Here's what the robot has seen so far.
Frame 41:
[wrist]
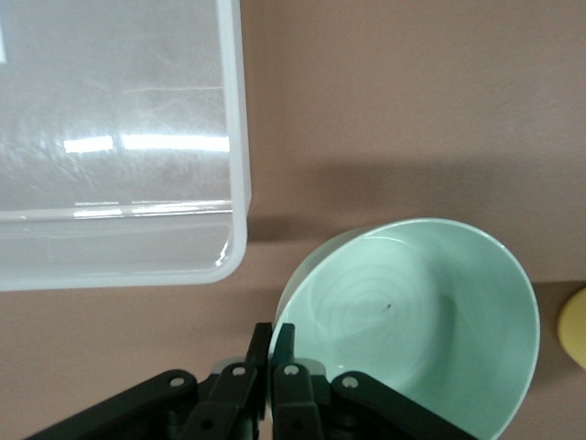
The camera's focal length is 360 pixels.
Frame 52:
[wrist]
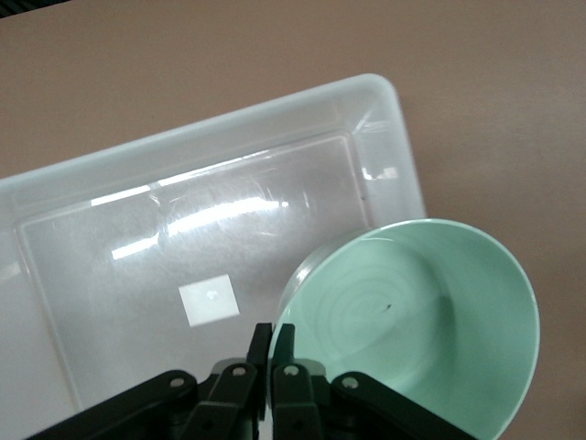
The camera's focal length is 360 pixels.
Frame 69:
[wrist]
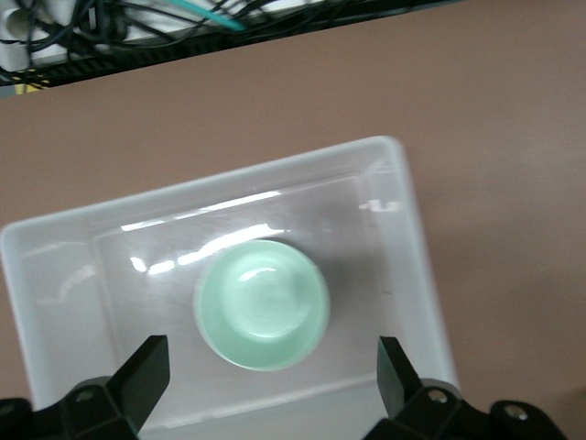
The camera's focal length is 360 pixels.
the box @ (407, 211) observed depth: 27.6 cm
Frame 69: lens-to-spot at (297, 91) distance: 37.3 cm
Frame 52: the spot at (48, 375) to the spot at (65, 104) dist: 23.3 cm
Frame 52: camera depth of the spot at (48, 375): 30.5 cm
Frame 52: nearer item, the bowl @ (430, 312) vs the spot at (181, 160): the bowl @ (430, 312)
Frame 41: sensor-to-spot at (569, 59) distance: 20.2 cm
